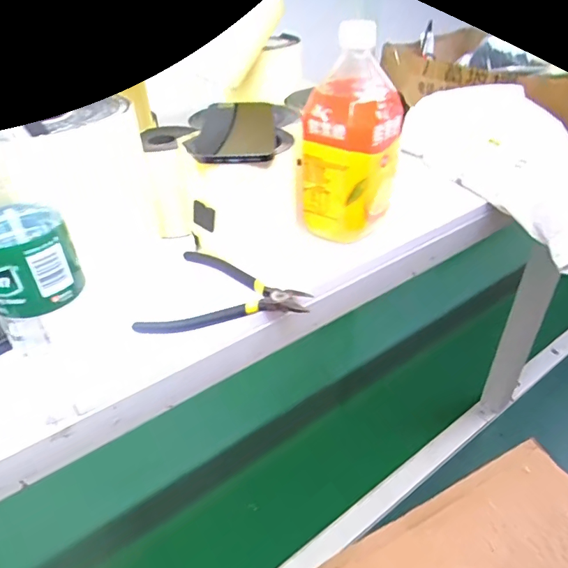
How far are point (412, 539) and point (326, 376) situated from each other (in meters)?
0.433

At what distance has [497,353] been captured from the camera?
33.07 inches

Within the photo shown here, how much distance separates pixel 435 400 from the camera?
0.977 m

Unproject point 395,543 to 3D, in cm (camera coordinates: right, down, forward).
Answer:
(16.8, 39.3, 68.2)

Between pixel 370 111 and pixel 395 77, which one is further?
pixel 395 77

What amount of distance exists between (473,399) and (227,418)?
22.57 inches

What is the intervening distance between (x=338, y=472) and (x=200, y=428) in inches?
14.06

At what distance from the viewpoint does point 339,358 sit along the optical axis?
1.049 m

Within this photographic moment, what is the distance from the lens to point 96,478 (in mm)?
1075

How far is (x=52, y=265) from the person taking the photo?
0.296m

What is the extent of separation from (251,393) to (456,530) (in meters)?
0.559

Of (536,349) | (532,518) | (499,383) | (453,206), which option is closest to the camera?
(453,206)

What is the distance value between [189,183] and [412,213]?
1.247 ft

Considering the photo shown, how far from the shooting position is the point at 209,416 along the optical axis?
1.130 meters

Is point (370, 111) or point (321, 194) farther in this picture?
point (321, 194)

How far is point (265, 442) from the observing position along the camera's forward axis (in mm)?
1120

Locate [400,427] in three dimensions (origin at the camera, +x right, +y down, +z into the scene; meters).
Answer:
(0.270, 0.332, 1.043)

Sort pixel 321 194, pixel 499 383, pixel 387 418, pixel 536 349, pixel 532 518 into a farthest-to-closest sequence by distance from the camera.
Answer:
1. pixel 387 418
2. pixel 499 383
3. pixel 536 349
4. pixel 532 518
5. pixel 321 194

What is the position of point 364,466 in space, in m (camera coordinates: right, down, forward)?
(0.194, 0.439, 1.085)

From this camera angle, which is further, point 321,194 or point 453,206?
point 453,206

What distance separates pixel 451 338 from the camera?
2.900ft

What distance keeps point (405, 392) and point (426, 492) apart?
208 mm

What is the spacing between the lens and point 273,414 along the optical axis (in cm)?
112.4
